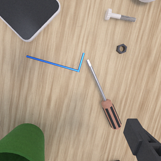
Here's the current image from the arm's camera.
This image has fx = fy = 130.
Measured in 3D, the distance from the hex key seen at (58,65) to the spot at pixel (52,151) is 14.7 centimeters.
The depth of the spot at pixel (52,151) is 21.0 centimeters.
The spot at pixel (45,2) is at a depth of 16.8 centimeters.
The depth of the cup seen at (19,144) is 13.3 centimeters.
Relative to the camera, the hex key seen at (58,65) sits at a depth of 18.8 centimeters.
The screwdriver seen at (107,104) sits 19.3 centimeters from the camera.
From where the picture was taken, the bolt seen at (118,16) is about 18.2 centimeters away.
